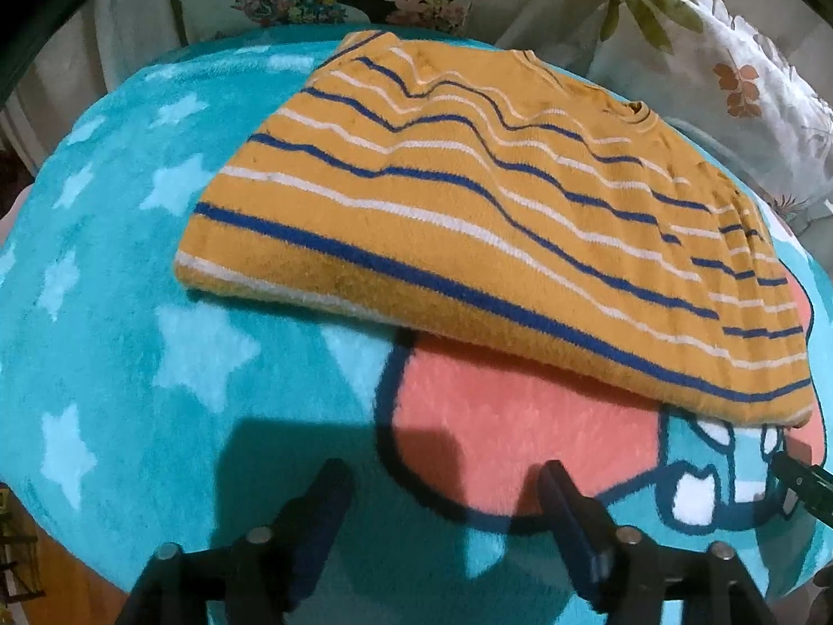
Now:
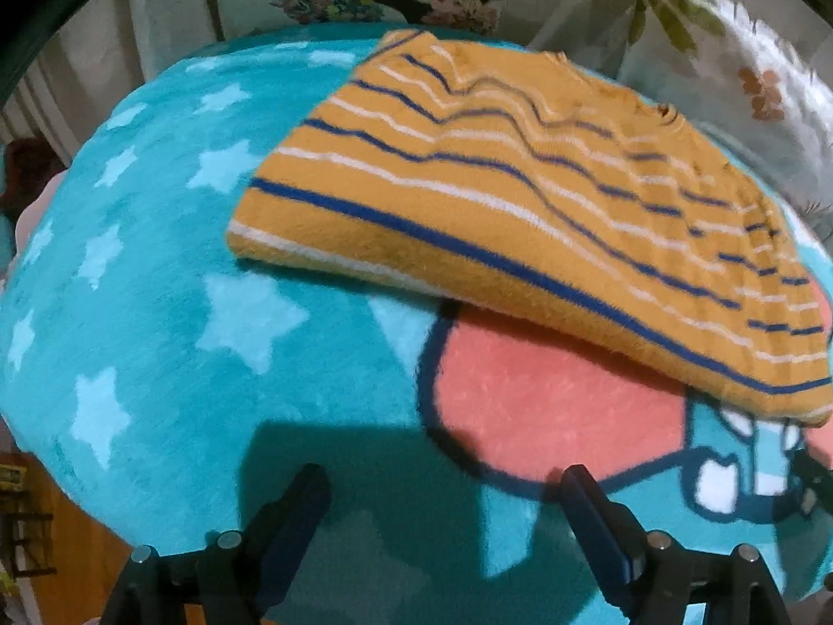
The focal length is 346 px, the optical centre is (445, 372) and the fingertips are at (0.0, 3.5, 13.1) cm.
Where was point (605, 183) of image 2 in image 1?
[572, 190]
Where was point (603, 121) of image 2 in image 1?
[572, 123]
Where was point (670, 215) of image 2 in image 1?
[642, 223]
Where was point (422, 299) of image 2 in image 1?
[377, 328]
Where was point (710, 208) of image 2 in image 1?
[684, 212]
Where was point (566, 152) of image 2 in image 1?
[532, 157]
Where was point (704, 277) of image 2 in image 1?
[678, 287]
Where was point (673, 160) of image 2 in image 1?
[646, 162]
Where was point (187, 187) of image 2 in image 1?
[141, 210]
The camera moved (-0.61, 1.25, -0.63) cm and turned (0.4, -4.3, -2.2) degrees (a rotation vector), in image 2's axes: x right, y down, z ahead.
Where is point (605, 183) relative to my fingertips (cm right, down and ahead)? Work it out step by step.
Match in image 1: (572, 190)
Lens distortion: too large to triangulate
Estimated depth ≈ 14.1 cm
Right of the camera ≈ 8.0 cm
Down from the camera ≈ -9.5 cm
From the fingertips = (right, down, depth) − fingertips = (8.0, -9.5, 14.1) − (0.0, 3.5, 13.1) = (8.0, -13.0, 1.0) cm
Would closing now pinch that exact spot? no
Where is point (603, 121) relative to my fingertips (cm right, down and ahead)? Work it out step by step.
Match in image 1: (572, 123)
Lens distortion: too large to triangulate
Estimated depth ≈ 14.7 cm
Right of the camera ≈ 9.3 cm
Down from the camera ≈ -14.8 cm
From the fingertips = (right, down, depth) − fingertips = (9.3, -14.8, 14.7) − (0.0, 3.5, 13.1) = (9.3, -18.3, 1.6) cm
Would closing now pinch that exact spot? no
